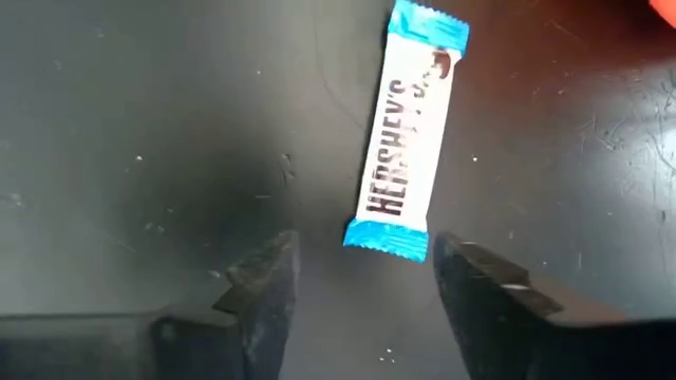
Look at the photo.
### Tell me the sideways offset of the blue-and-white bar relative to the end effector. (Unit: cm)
right: 1.7 cm

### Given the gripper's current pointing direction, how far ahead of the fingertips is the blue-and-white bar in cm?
3.7 cm

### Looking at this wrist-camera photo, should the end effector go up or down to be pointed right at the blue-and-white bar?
up

